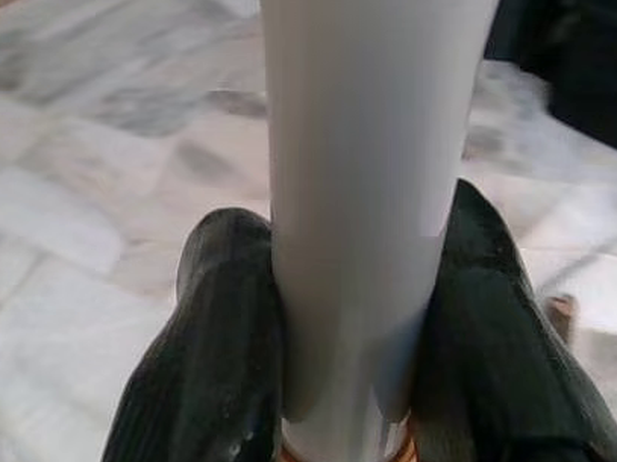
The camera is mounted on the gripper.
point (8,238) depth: 1029 mm
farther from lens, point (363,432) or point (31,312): point (31,312)
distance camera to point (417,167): 61 mm
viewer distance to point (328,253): 67 mm
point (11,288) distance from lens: 966 mm
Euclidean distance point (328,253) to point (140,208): 1037 mm
